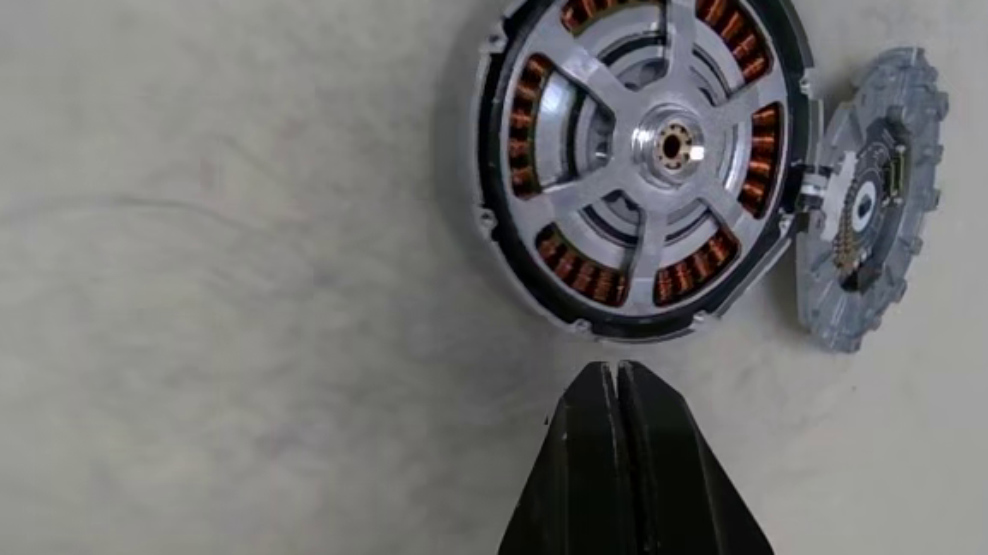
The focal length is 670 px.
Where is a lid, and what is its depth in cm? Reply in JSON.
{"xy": [868, 194], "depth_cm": 17.4}
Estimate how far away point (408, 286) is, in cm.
12.7
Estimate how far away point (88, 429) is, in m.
0.104
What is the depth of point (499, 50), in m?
0.109
